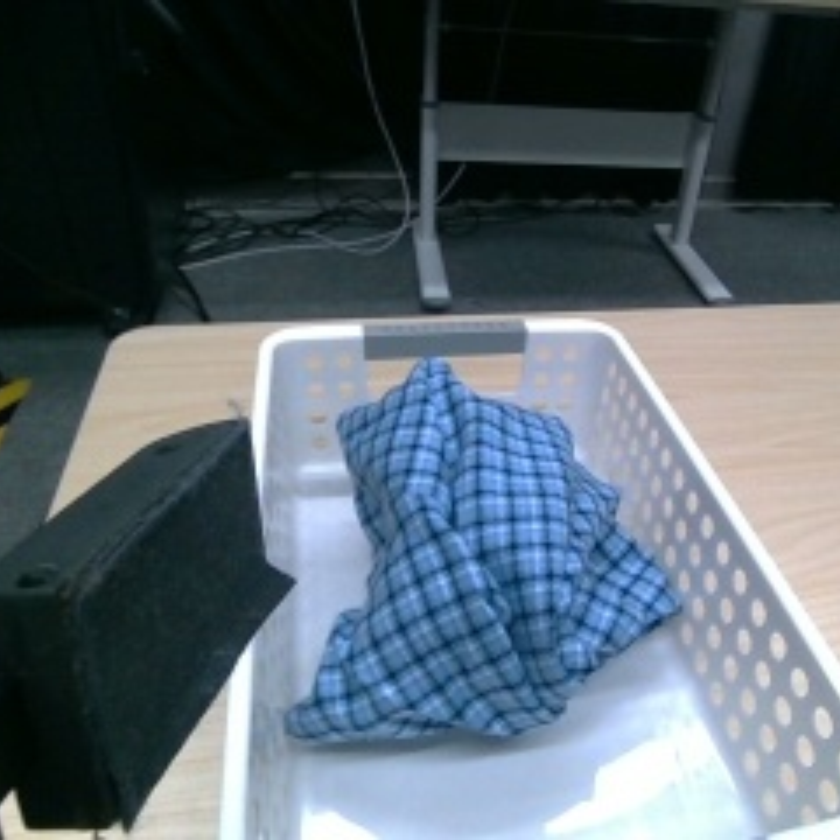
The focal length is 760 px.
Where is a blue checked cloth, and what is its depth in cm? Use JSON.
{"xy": [519, 589], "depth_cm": 23.6}
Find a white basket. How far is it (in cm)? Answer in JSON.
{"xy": [715, 743], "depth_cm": 28.1}
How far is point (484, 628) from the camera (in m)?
0.231
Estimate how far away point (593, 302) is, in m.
2.009
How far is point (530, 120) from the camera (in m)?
2.038
